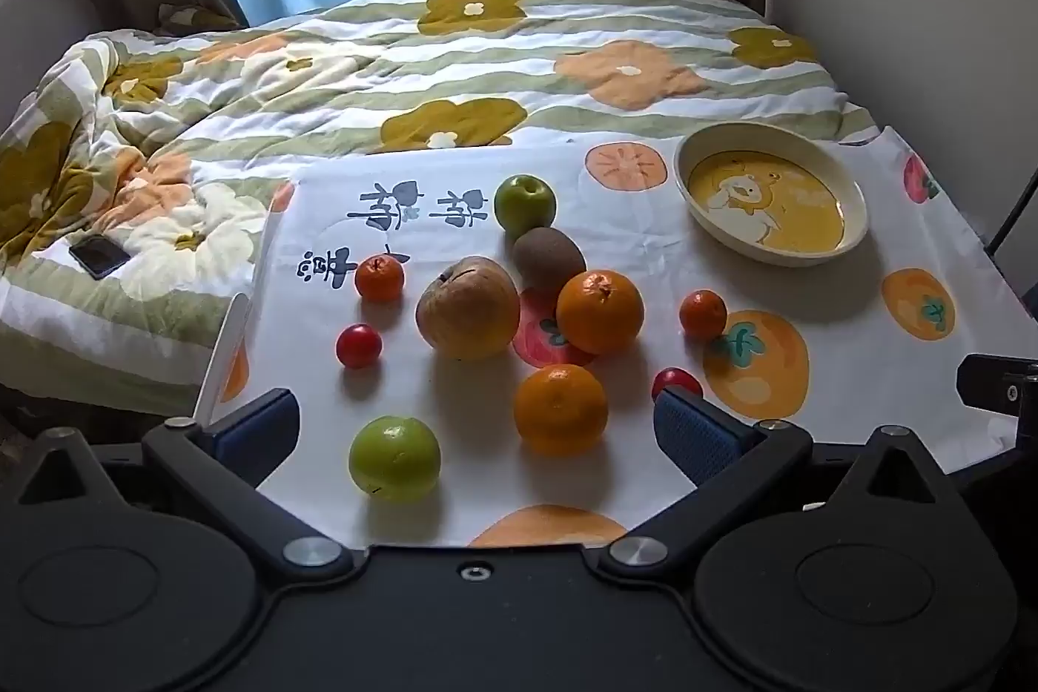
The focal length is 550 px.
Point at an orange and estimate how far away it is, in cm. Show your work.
Pixel: (561, 410)
Edge pixels: (513, 410), (608, 410)
Size in pixels = 608 - 513 = 95 px
True size ≈ 5.8 cm
Depth = focal length * true size / size in pixels = 550 * 5.8 / 95 = 33.6 cm
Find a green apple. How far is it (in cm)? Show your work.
Pixel: (394, 458)
Edge pixels: (348, 456), (441, 462)
Size in pixels = sqrt((441 - 348)^2 + (462 - 456)^2) = 93 px
True size ≈ 5.5 cm
Depth = focal length * true size / size in pixels = 550 * 5.5 / 93 = 32.5 cm
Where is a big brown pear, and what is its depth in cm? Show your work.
Pixel: (468, 308)
Edge pixels: (430, 343), (514, 283)
Size in pixels = sqrt((514 - 430)^2 + (343 - 283)^2) = 103 px
True size ≈ 6.8 cm
Depth = focal length * true size / size in pixels = 550 * 6.8 / 103 = 36.3 cm
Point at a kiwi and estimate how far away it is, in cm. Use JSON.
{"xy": [549, 258], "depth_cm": 41.8}
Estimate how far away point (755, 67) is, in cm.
101.1
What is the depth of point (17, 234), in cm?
79.2
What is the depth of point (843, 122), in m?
0.847
